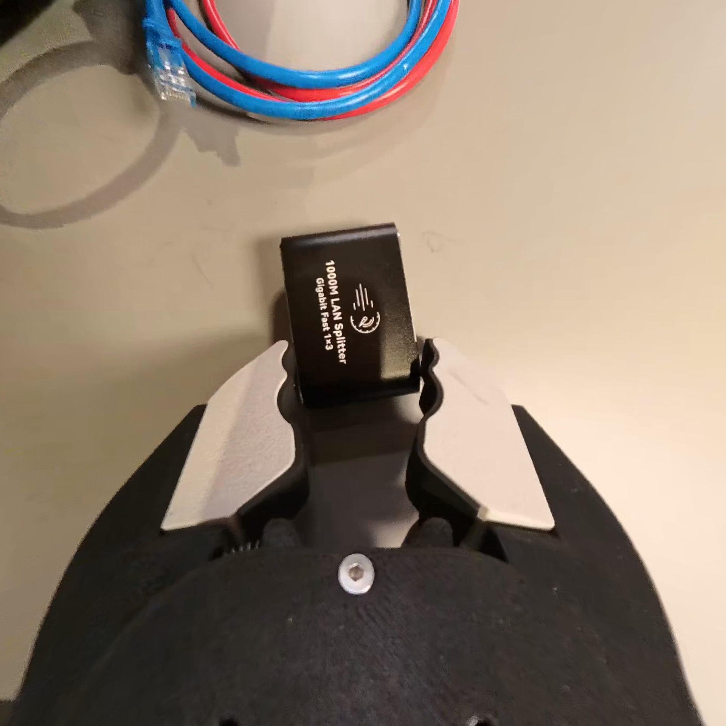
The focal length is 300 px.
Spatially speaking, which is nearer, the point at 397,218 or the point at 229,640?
the point at 229,640

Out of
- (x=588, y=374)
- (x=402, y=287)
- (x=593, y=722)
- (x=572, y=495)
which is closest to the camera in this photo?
(x=593, y=722)

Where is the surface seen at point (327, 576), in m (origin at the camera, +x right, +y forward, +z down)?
(-0.006, 0.049, 0.035)

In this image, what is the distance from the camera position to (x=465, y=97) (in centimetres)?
15.5

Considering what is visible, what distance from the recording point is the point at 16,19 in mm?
153

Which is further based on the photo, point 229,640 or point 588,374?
point 588,374

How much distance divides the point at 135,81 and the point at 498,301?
212mm

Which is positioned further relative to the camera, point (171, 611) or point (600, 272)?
point (600, 272)

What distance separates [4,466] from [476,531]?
20.4cm

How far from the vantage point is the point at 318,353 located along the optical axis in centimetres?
12.5

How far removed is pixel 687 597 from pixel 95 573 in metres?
0.23

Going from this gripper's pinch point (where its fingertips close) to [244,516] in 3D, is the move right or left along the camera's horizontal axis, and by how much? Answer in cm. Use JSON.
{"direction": "left", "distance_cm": 2.3}

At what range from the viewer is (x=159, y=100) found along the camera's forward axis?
15.2cm

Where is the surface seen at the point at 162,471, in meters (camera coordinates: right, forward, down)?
(-0.047, 0.071, 0.025)

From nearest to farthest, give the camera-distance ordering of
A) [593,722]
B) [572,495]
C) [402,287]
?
1. [593,722]
2. [572,495]
3. [402,287]

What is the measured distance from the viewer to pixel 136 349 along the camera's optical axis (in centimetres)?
14.5

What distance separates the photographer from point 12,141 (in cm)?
14.9

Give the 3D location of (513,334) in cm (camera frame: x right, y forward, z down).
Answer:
(7.4, 14.9, -1.4)

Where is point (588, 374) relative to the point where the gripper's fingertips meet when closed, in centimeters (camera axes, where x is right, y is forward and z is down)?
(11.0, 0.4, 1.4)

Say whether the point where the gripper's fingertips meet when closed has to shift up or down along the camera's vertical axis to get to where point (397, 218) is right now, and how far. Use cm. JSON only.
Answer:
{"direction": "up", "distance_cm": 6.3}

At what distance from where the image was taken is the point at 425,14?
0.485 feet

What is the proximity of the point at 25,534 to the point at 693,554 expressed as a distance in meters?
0.31

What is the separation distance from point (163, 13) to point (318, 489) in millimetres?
219

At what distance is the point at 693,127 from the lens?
0.16 m

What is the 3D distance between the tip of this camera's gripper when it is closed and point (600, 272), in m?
0.12

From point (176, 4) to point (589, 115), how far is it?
0.20 m

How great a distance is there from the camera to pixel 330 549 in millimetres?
141
